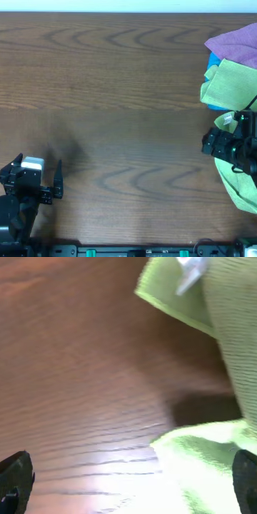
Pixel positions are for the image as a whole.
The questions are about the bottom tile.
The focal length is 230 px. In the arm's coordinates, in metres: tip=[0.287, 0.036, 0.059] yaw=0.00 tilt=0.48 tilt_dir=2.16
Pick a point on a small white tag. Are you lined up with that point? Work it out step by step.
Small white tag: at (189, 270)
Where the gripper would land: (157, 430)
Gap right in the picture ≈ 0.021 m
Gap up in the picture ≈ 0.098 m
Picture right, in the arm's axes = (cos(yaw), sin(yaw)) = (cos(0.00), sin(0.00)) = (1.000, 0.000)
Picture up, in the arm's axes = (-sin(yaw), cos(yaw)) = (0.000, 1.000)
Move = gap right * picture right + gap up * picture up = 0.021 * (1.000, 0.000) + 0.098 * (0.000, 1.000) = (0.021, 0.098) m
New position = tip + move = (0.287, 0.036) + (0.021, 0.098) = (0.308, 0.134) m
Length of the move = sqrt(0.021^2 + 0.098^2) = 0.100 m
Lined up (within 0.02 m)? 0.100 >= 0.02, so no
